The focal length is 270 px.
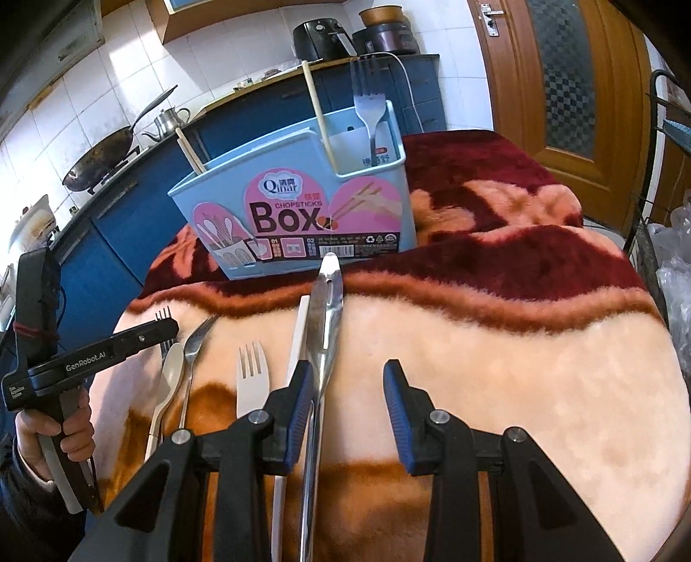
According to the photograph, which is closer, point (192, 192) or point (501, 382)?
point (501, 382)

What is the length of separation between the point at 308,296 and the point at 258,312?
0.04 metres

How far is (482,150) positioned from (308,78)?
0.847 feet

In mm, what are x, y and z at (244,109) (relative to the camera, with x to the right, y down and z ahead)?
(-299, -557, 585)

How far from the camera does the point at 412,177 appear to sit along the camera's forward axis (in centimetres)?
27.4

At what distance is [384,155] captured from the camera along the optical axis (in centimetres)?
19.1

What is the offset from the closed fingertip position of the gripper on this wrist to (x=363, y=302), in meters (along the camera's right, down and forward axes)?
(0.010, -0.035, 0.043)

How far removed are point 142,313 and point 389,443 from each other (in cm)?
32.5

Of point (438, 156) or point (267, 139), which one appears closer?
point (267, 139)

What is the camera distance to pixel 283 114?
26.40 inches

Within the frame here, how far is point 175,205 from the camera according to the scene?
0.60 m

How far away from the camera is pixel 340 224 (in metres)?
0.18

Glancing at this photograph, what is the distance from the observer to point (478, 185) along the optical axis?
0.23 meters

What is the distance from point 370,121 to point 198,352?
223 millimetres

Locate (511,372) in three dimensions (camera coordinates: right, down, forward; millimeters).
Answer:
(84, 37, 112)

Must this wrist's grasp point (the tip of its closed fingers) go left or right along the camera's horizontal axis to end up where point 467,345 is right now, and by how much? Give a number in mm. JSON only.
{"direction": "right", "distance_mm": 64}

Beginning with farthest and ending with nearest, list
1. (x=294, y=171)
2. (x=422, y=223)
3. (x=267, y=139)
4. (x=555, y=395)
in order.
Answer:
(x=422, y=223)
(x=267, y=139)
(x=294, y=171)
(x=555, y=395)

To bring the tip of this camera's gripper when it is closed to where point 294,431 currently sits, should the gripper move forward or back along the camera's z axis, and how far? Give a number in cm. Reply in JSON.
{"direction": "back", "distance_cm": 5.3}

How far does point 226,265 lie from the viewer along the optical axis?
233 mm

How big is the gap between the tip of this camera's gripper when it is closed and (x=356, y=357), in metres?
0.02

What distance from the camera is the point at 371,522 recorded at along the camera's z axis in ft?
0.28

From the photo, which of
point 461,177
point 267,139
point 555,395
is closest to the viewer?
point 555,395

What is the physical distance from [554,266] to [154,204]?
82.5 centimetres

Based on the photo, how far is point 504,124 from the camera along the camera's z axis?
885 mm

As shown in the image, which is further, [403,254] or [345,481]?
[403,254]

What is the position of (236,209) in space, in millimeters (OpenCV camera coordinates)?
(-82, -67, 178)

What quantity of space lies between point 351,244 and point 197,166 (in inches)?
6.66
